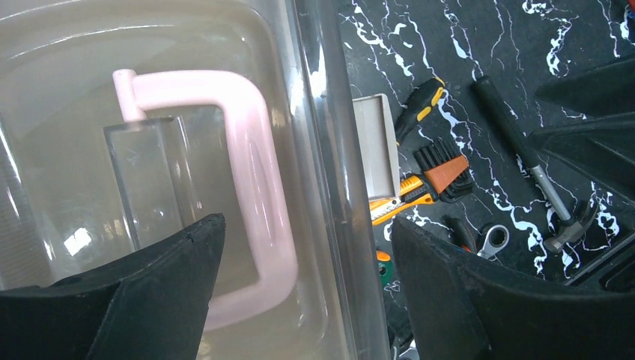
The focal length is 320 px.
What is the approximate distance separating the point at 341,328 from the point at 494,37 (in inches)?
15.04

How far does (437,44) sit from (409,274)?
1.086 ft

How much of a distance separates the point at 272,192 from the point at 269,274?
3.8cm

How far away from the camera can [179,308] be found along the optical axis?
99 millimetres

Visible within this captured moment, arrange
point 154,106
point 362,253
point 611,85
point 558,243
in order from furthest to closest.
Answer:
1. point 558,243
2. point 611,85
3. point 362,253
4. point 154,106

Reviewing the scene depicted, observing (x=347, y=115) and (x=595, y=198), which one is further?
(x=595, y=198)

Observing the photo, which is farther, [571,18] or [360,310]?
[571,18]

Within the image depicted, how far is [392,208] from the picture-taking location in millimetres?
369

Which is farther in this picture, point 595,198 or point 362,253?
point 595,198

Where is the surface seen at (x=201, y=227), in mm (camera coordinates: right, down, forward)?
(-42, 17, 123)

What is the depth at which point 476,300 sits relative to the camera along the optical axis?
0.240ft

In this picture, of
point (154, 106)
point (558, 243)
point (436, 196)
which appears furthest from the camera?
point (558, 243)

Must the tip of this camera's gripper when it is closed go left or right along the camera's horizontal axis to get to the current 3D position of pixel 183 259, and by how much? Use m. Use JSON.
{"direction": "left", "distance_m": 0.038}

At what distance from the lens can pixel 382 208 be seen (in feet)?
1.203

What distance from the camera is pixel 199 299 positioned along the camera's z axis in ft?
0.382

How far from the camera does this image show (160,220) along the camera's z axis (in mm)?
149

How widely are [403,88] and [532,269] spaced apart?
29.6 cm

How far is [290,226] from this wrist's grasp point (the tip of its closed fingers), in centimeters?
0.8

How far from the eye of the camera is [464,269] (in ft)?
0.275

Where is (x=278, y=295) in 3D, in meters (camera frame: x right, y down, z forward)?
(-0.016, 0.052, 0.150)

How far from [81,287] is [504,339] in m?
0.085

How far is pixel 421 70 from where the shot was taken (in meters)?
0.368

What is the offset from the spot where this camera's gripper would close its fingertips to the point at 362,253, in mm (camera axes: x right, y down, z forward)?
(27, 16, 6)

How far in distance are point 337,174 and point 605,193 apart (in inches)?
18.61

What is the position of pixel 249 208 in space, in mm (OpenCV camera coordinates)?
(-27, 11, 142)

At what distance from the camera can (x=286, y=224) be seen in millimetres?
148

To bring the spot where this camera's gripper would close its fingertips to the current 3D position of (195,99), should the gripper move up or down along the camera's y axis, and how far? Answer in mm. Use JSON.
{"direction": "up", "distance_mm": 53}
